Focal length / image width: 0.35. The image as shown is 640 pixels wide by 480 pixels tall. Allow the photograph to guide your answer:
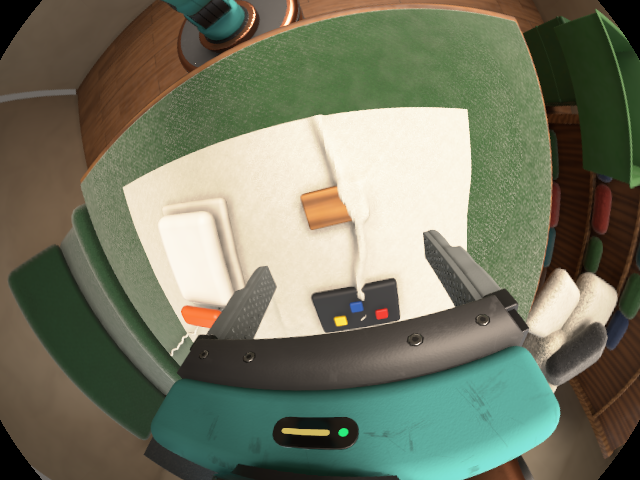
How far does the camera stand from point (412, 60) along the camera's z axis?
32.5cm

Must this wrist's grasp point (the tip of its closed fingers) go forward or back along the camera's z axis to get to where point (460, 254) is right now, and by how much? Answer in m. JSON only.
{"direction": "back", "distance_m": 0.053}

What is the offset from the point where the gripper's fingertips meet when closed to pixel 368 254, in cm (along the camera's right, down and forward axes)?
(9.5, 1.8, 35.4)

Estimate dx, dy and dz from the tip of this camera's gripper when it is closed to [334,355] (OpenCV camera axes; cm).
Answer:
(-1.4, 1.7, -9.6)

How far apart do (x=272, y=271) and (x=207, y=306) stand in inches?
11.81

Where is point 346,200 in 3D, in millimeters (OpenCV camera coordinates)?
(53, -79, 438)

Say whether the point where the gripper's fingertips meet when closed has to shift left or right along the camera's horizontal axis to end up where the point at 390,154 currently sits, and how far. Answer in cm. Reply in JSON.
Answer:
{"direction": "right", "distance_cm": 12.7}

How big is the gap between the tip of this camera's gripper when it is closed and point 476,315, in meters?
0.105

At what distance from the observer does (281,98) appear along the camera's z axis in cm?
39.1

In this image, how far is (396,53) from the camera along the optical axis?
1.063 feet

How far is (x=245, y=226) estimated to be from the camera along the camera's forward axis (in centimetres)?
51.4

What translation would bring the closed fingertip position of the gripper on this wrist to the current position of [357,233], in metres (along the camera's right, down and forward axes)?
(0.062, -0.029, 0.316)

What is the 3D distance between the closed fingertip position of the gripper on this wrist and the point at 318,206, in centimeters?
31.3

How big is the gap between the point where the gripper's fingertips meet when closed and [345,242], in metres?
0.355

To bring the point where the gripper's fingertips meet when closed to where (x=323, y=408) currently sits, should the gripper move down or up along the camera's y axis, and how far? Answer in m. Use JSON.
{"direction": "down", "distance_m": 0.023}

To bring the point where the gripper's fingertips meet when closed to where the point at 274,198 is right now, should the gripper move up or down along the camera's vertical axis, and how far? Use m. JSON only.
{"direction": "up", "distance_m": 0.108}

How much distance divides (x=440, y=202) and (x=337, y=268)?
28.9 cm

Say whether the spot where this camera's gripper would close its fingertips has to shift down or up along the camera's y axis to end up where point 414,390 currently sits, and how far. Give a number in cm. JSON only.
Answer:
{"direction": "down", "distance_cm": 1.8}

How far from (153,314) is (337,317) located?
794 millimetres

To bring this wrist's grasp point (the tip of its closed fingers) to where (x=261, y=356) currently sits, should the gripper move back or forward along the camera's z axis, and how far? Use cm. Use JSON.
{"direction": "back", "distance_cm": 9.0}
